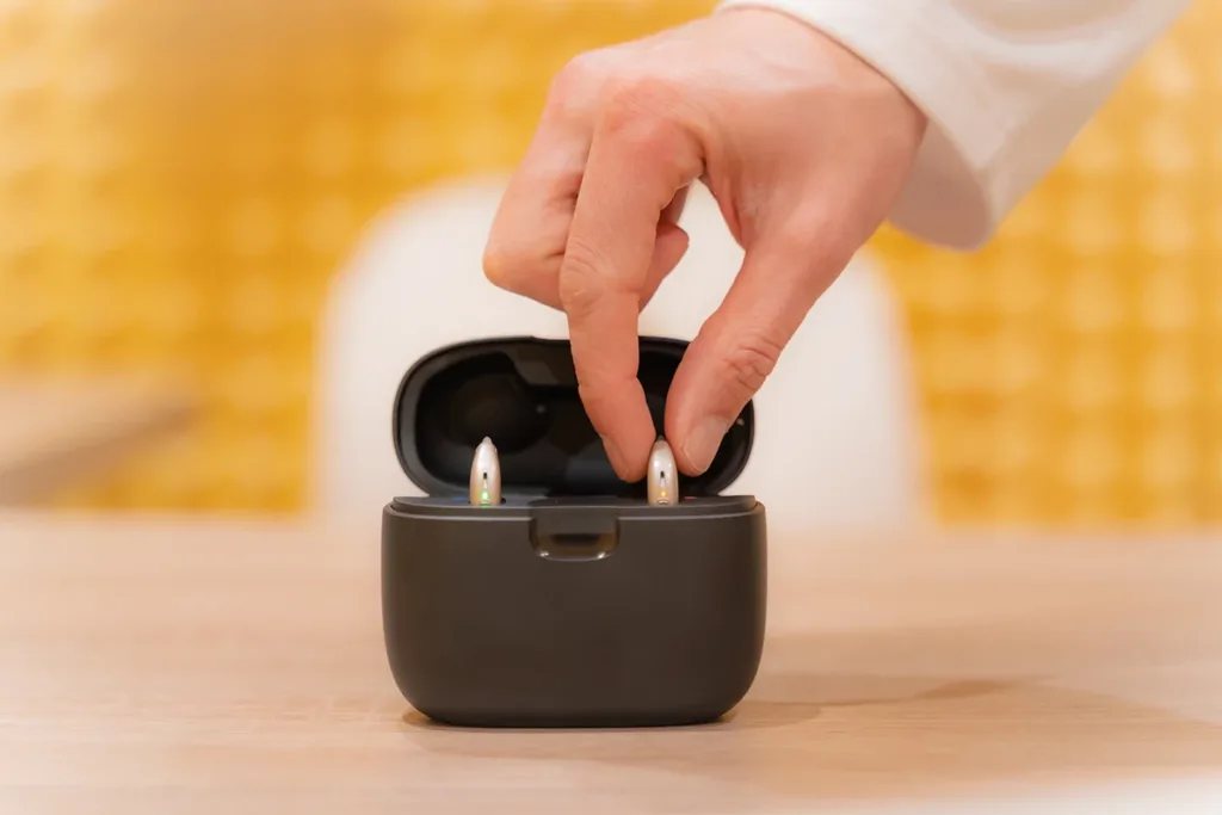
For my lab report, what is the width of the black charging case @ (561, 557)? Close to 9.6 centimeters.
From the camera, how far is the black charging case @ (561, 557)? The depth is 43.2 centimeters.
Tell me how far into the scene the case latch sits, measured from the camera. I'd say 43.5 centimeters.
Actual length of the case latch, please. Probably 1.9 centimeters.
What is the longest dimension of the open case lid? I make the open case lid about 8.5 centimeters.
